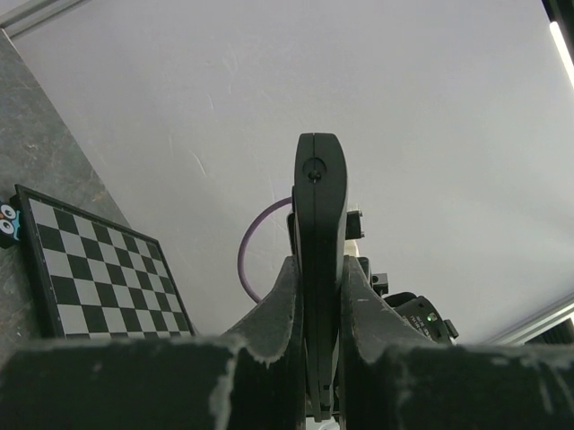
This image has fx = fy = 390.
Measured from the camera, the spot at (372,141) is 30.3 in away.
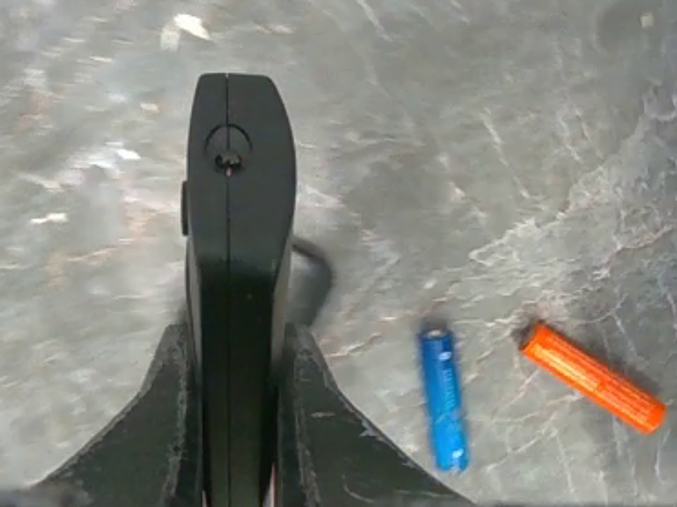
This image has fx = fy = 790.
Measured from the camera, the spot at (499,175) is 8.9 in away.
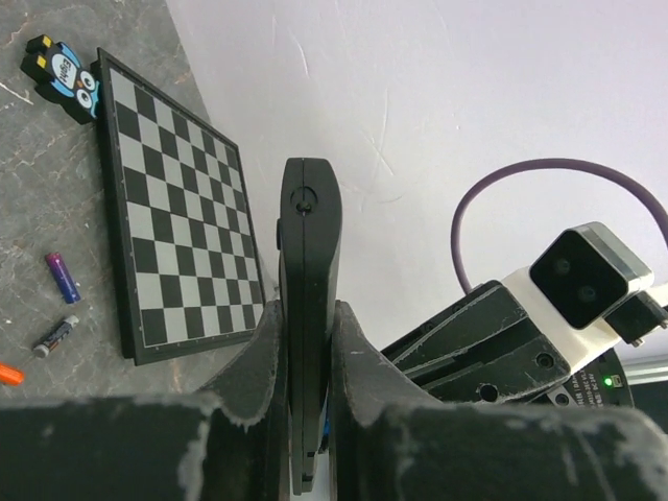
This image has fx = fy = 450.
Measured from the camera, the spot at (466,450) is 1.4 in away.
